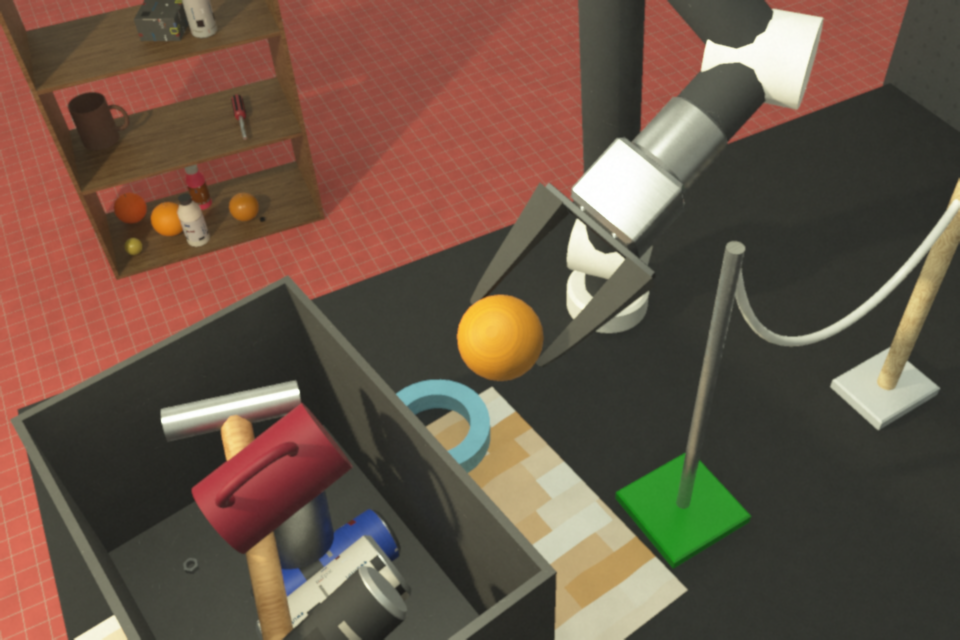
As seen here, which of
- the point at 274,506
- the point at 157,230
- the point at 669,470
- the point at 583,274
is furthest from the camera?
the point at 157,230

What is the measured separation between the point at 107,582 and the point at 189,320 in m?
1.566

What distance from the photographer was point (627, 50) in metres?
0.818

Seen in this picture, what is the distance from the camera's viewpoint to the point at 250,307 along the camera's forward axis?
34.55 inches

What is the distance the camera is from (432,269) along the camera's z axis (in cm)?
120.3

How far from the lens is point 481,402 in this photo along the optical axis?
3.379 feet

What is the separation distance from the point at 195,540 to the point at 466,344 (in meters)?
0.386

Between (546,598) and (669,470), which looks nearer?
(546,598)

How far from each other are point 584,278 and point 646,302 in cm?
7.6

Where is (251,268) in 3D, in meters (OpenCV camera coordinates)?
(-0.539, -0.121, 2.302)

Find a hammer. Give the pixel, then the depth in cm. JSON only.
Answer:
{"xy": [236, 439], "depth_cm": 79.2}

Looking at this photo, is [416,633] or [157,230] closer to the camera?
[416,633]

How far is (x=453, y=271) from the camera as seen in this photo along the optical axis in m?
1.200

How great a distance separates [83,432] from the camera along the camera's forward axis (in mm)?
842

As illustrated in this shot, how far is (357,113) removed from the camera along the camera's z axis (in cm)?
270.0

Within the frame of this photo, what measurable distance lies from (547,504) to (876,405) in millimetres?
362

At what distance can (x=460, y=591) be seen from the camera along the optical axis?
0.907m

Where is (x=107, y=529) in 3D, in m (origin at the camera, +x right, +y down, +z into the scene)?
(-0.356, 0.200, 0.933)
